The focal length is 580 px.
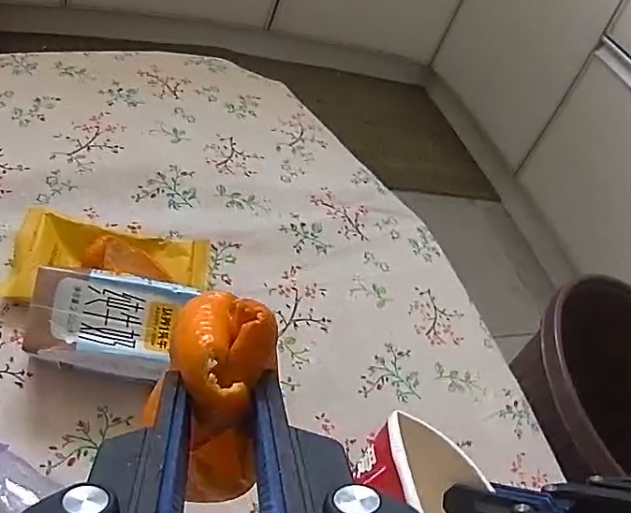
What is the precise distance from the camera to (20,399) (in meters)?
0.28

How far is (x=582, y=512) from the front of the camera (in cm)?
21.7

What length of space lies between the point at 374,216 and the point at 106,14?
2.502 feet

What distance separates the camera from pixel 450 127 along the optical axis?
4.193ft

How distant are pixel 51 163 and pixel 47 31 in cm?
71.3

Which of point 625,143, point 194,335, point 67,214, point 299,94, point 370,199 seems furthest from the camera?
point 299,94

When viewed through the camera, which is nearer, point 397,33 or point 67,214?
point 67,214

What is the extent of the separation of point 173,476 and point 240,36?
1130mm

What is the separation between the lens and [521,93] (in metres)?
1.03

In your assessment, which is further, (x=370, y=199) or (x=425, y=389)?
(x=370, y=199)

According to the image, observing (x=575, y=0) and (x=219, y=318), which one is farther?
(x=575, y=0)

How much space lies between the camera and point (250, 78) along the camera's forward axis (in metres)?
0.60

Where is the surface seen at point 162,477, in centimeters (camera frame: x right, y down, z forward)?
(-2.3, 3.4, 8.2)

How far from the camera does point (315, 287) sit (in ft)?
1.38

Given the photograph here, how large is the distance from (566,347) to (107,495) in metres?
0.59

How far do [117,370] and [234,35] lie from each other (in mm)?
954

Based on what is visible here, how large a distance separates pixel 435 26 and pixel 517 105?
0.992ft

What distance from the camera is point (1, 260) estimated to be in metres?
0.33

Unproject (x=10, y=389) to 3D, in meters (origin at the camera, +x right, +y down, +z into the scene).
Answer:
(-0.166, 0.075, 0.280)

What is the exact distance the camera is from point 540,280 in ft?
3.33

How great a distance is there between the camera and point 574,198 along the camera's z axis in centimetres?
92.3

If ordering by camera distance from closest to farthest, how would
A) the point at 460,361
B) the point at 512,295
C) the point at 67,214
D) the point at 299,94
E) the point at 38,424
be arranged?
the point at 38,424, the point at 67,214, the point at 460,361, the point at 512,295, the point at 299,94

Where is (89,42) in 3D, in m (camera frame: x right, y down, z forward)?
(-0.415, -0.407, 0.973)
